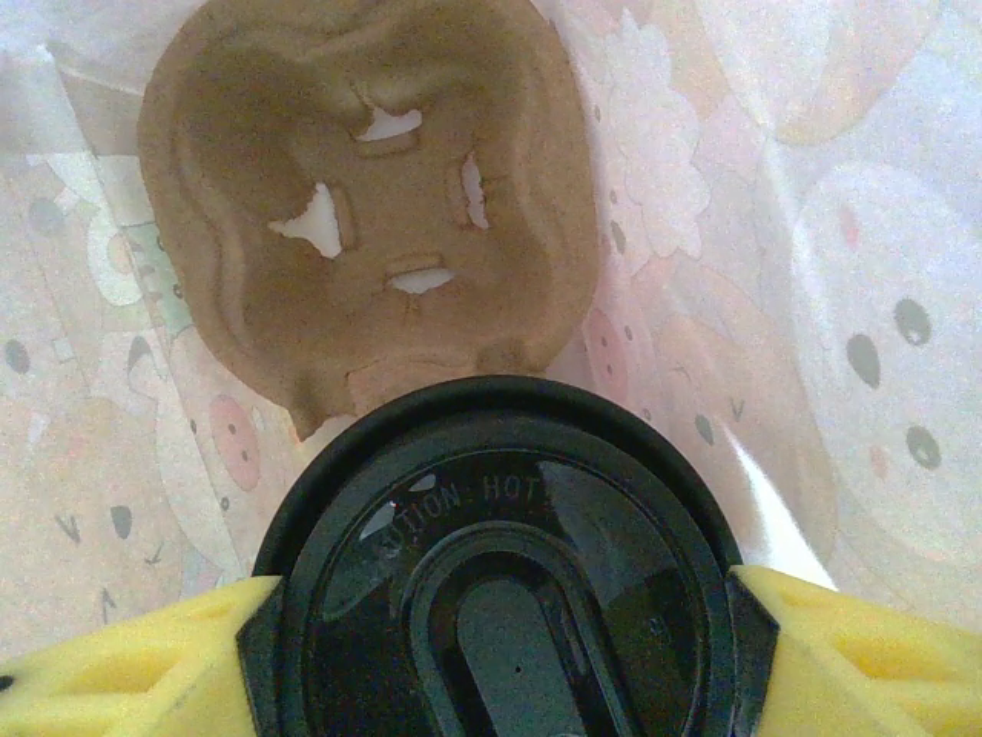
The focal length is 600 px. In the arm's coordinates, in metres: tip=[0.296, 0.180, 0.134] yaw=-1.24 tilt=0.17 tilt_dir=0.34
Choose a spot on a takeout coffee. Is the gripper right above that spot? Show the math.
Takeout coffee: at (507, 584)
Going straight down, the gripper lands at: (506, 603)
Error right in the picture ≈ 0.000 m
Error up in the picture ≈ 0.007 m
Picture right, in the arm's axes = (cos(yaw), sin(yaw)) = (cos(-1.24), sin(-1.24)) = (0.325, -0.946)
Picture up, in the arm's axes = (-sin(yaw), cos(yaw)) = (0.946, 0.325)
Move = error right × picture right + error up × picture up = 0.000 × (0.325, -0.946) + 0.007 × (0.946, 0.325) = (0.007, 0.002) m
Goal = tip + move = (0.296, 0.180) + (0.007, 0.002) = (0.303, 0.182) m
Length of the move = √(0.007² + 0.002²) = 0.007 m
Lined up (within 0.02 m)? 0.007 < 0.02, so yes
